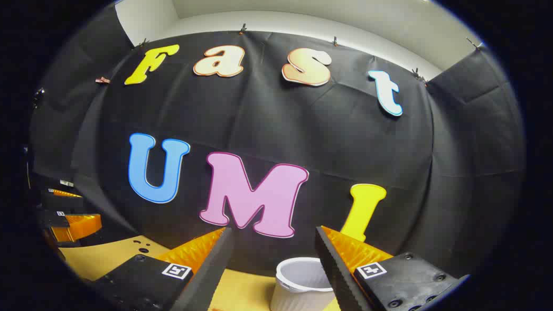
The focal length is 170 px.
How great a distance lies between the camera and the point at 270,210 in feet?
1.830

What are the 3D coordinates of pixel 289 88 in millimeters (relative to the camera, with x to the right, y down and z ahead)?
(49, -288, 594)

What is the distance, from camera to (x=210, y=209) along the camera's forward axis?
1.845 feet

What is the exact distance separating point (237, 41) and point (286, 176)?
75.3 cm

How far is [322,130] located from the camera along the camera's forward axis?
579 mm

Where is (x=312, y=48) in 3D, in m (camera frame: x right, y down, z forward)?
(0.177, -0.580, 0.646)

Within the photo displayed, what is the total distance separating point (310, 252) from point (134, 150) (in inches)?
32.62

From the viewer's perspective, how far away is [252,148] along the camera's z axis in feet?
1.880

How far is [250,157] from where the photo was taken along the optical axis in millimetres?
571

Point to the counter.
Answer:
(99,260)

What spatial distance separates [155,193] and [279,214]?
1.609 ft

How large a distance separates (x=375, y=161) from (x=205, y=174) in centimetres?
64.1

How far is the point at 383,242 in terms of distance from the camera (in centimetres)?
53.1

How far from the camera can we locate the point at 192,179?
0.574 m

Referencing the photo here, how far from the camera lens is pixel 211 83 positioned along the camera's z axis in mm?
599
